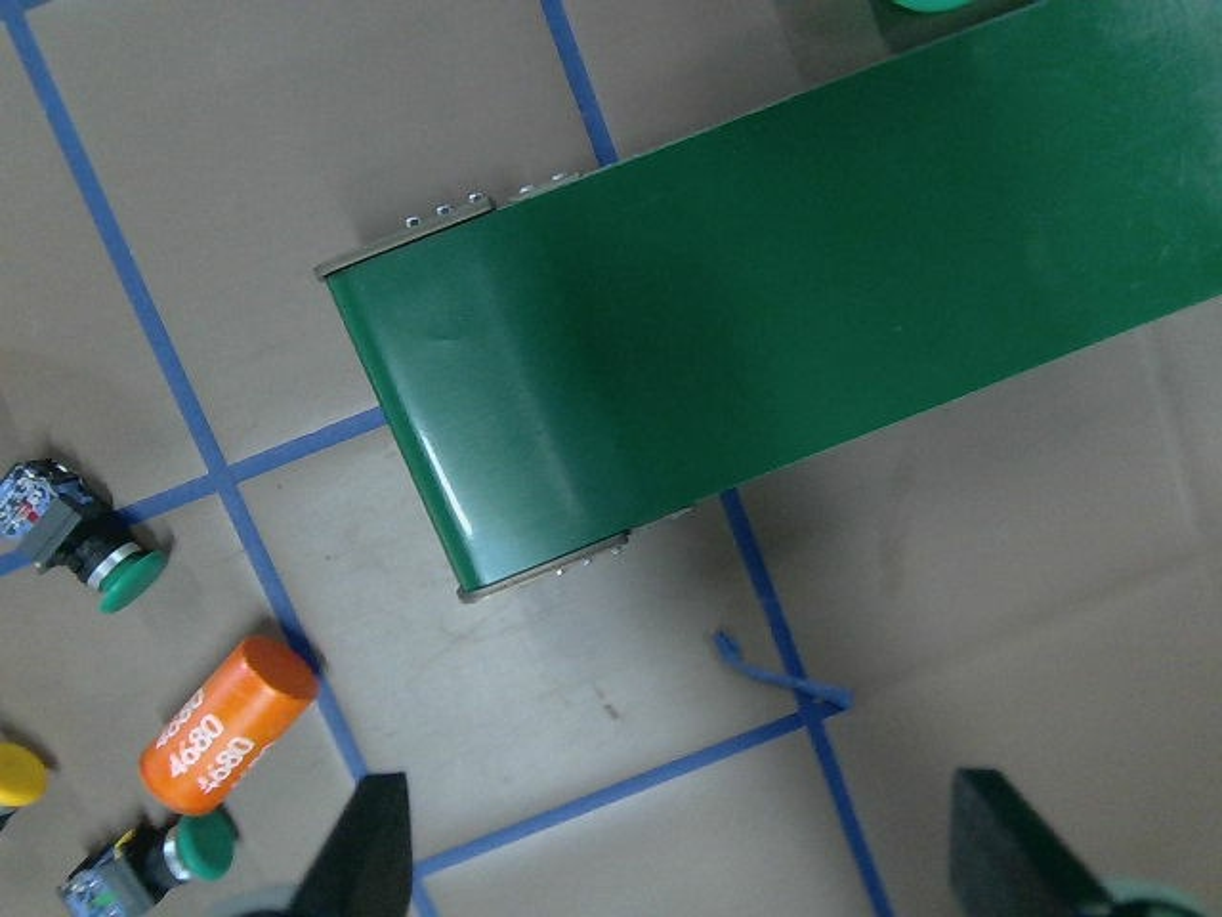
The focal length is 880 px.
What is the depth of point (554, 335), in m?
0.38
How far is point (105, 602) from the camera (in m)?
0.42
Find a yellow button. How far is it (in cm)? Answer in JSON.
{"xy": [23, 774], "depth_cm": 45.1}
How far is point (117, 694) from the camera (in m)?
0.46
